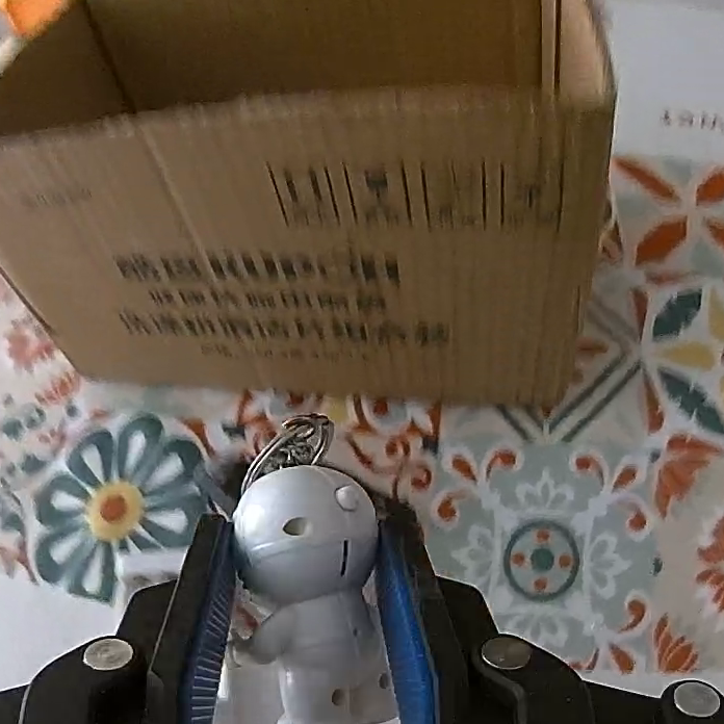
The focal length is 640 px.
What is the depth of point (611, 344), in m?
0.27
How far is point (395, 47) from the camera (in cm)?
27.8
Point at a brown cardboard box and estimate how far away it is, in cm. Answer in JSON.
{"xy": [326, 163], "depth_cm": 17.2}
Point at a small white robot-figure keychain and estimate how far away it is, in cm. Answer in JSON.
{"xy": [303, 520], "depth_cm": 10.7}
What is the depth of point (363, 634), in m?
0.11
